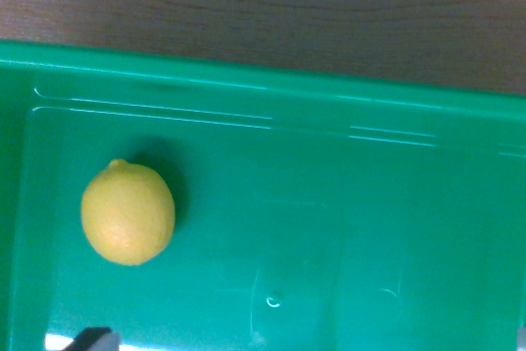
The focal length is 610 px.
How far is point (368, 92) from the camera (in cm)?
28.3
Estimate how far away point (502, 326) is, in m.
0.418
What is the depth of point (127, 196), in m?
0.358
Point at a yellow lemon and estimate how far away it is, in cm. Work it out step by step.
Position in the image: (127, 200)
Endpoints: (95, 177), (162, 250)
Size in the image = sqrt((162 - 95)^2 + (250 - 177)^2) = 99 px
Actual size ≈ 5.9 cm
Distance = focal length * actual size / size in the image = 610 * 5.9 / 99 = 36.4 cm
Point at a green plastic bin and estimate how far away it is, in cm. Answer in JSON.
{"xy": [357, 215], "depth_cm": 41.3}
